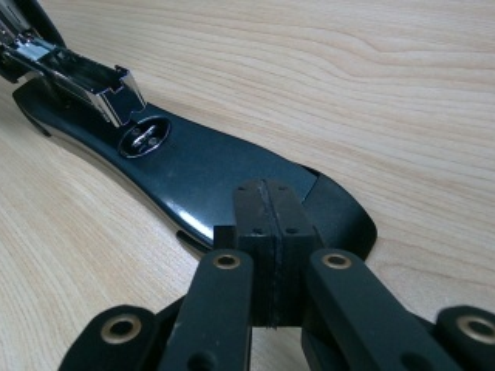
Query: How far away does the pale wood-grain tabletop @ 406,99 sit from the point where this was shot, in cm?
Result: 15.7 centimetres
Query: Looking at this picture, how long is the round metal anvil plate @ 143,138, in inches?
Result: 1.0 inches
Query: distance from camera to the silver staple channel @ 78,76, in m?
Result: 0.158 metres
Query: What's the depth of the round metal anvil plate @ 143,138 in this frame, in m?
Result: 0.162 metres
